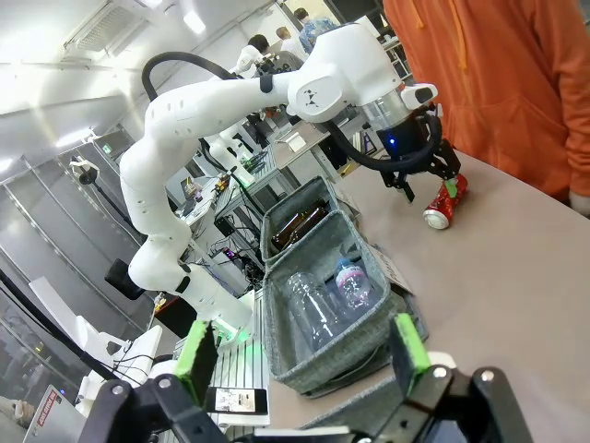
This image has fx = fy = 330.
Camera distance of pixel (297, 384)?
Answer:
about 44 cm
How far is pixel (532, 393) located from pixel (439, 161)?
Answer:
about 39 cm
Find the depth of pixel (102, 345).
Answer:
about 100 cm
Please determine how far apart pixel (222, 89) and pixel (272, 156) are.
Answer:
about 197 cm
